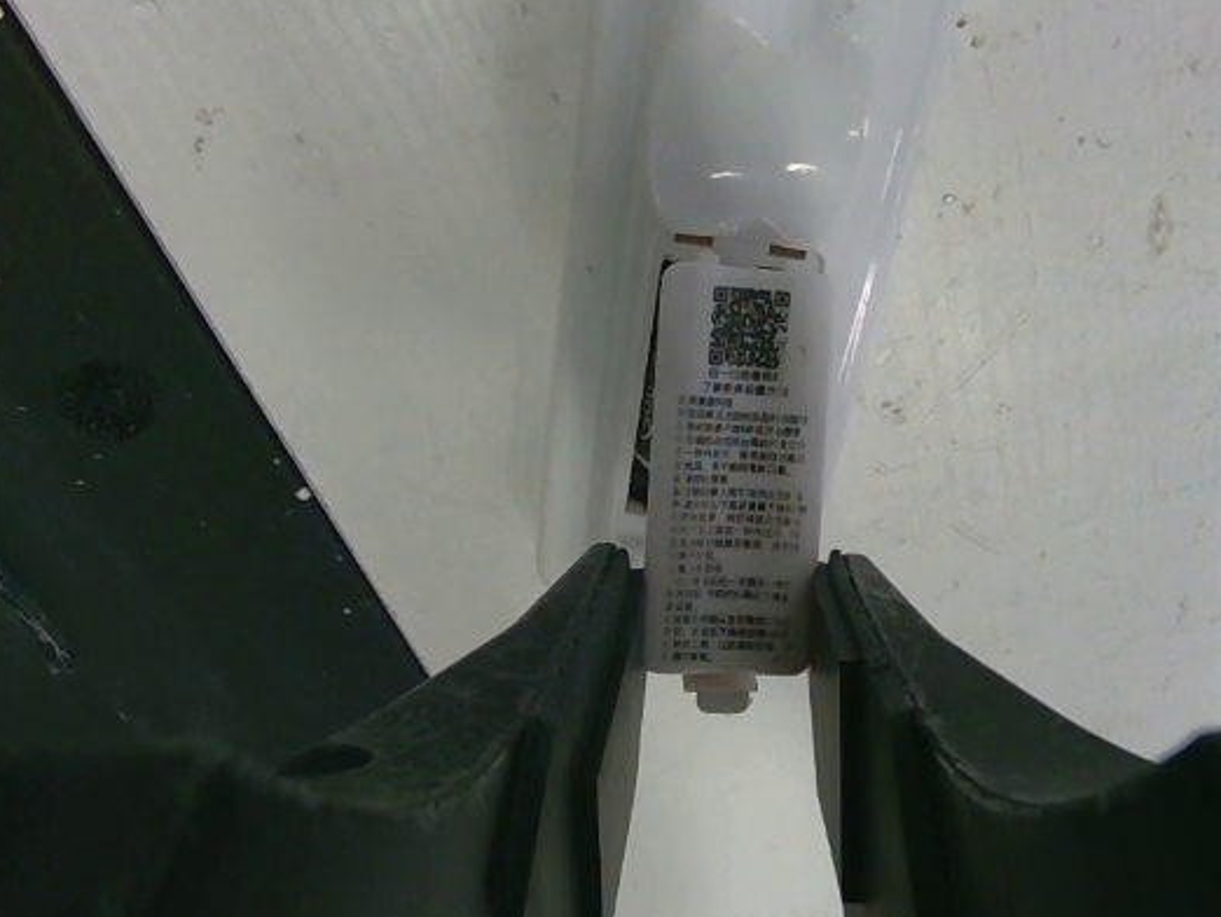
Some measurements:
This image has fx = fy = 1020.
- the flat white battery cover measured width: 2.3 cm
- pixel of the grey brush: Not in frame
